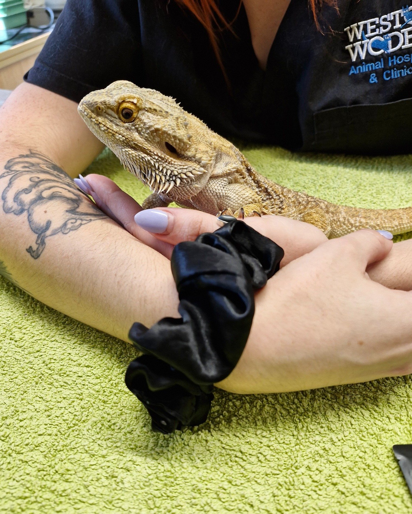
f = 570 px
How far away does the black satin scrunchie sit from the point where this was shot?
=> 27 centimeters
